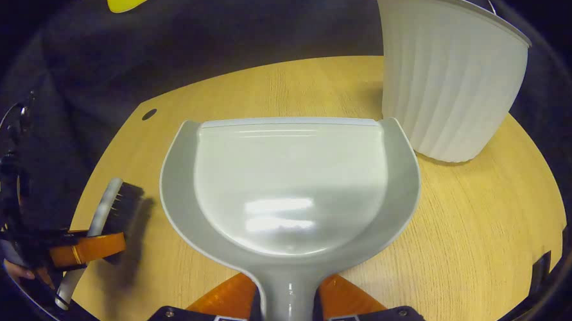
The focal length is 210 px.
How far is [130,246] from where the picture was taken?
0.175m

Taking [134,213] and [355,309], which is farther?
[134,213]

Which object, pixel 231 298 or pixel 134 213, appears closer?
pixel 231 298

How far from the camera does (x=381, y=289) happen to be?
121 mm

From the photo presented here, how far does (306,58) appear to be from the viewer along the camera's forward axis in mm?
430

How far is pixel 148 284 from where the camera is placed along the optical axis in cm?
14.3

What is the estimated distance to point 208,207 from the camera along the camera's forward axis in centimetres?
15.4

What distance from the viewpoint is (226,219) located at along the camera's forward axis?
0.149m

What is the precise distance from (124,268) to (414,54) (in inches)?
14.51

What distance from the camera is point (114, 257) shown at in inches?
6.52

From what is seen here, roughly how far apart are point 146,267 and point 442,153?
1.119ft

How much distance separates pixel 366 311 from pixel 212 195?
141 mm

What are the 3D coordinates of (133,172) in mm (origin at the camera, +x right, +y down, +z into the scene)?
(-236, 9, 266)

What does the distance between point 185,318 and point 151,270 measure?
0.146 meters

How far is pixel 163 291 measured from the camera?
0.449 feet

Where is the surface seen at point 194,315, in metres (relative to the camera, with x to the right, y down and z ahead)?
(-0.039, 0.071, 0.058)
